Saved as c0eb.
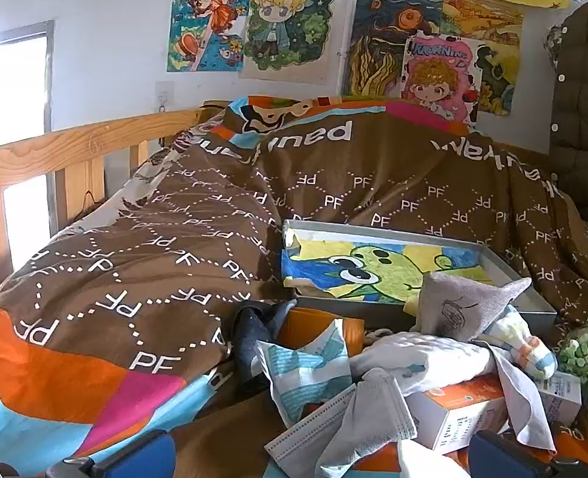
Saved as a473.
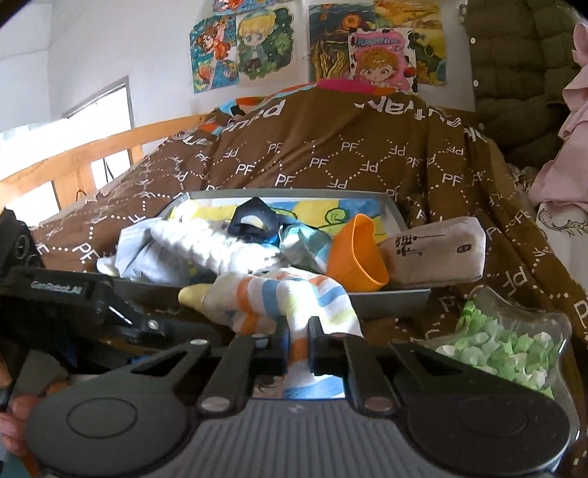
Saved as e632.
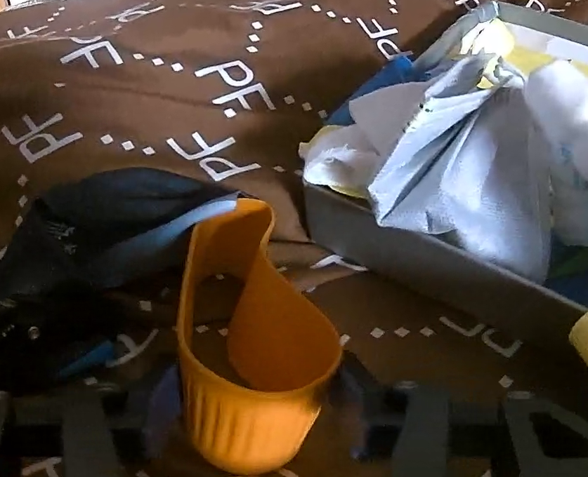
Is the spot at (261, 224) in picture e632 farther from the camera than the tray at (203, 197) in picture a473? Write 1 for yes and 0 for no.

0

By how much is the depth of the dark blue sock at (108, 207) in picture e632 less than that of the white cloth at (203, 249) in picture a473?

5.6 cm

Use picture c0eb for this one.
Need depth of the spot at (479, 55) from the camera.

~125.3 cm

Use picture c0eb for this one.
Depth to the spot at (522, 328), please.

~42.7 cm

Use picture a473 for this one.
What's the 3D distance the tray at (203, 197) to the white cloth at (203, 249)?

~26.8 cm

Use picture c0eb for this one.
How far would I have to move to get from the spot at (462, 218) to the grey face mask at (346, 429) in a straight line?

~63.1 cm

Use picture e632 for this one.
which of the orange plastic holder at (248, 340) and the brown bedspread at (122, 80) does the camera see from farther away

the brown bedspread

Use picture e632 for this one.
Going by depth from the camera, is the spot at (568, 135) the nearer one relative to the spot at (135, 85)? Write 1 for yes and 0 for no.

1

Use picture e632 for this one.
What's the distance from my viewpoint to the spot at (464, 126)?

~18.2 cm

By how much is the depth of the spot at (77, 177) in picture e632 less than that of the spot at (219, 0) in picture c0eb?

111.1 cm

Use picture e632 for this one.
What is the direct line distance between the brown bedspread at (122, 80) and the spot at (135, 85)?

~0.7 cm

